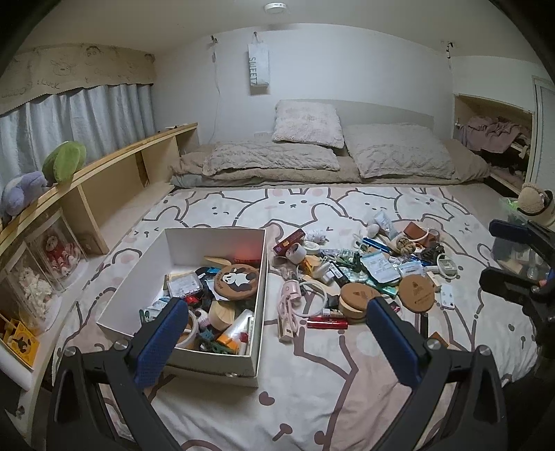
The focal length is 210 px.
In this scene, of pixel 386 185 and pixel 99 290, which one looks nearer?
pixel 99 290

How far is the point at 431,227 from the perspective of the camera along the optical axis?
0.622m

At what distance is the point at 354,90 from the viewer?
107.2 cm

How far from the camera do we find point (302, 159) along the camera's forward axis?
0.988 meters

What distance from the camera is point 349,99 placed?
43.82 inches

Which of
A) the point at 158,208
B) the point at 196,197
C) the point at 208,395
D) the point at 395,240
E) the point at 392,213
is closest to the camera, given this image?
the point at 208,395

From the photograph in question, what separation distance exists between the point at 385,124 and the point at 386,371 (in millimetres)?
1458

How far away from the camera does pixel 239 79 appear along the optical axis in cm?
107.1

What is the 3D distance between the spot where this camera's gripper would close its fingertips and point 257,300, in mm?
195

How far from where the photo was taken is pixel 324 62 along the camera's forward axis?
0.974 meters

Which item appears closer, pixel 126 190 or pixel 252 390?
pixel 252 390

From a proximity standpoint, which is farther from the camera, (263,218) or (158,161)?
(158,161)

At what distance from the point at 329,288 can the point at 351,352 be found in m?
0.162

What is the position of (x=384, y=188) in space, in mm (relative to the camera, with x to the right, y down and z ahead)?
(523, -239, 905)

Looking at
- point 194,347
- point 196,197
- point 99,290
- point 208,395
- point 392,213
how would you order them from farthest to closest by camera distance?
point 196,197 → point 392,213 → point 99,290 → point 194,347 → point 208,395

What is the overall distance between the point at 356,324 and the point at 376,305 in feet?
1.088

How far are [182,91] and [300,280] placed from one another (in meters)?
1.428

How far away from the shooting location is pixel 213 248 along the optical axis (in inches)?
20.27

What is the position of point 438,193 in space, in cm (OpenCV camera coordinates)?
(80.9, -22.1, 81.3)

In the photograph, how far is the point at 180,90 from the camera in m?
1.087

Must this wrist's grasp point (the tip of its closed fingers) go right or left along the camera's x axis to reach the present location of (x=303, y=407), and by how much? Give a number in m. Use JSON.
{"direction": "right", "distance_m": 0.044}

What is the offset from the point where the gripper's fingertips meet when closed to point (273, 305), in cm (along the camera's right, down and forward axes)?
(-0.4, 10.9, 31.2)

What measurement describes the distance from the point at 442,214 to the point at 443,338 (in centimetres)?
59.3

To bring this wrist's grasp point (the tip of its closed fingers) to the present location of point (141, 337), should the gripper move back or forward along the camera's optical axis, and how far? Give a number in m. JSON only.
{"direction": "back", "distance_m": 0.060}

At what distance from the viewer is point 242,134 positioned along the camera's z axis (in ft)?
4.259

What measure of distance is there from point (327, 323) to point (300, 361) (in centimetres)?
9.6

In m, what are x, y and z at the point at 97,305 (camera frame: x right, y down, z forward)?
(-0.462, 0.174, 0.391)
